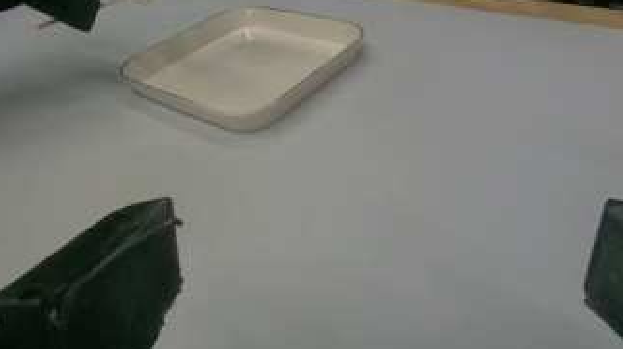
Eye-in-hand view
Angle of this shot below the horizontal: 40°
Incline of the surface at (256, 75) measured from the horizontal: 1°
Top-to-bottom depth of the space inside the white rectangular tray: 17 mm
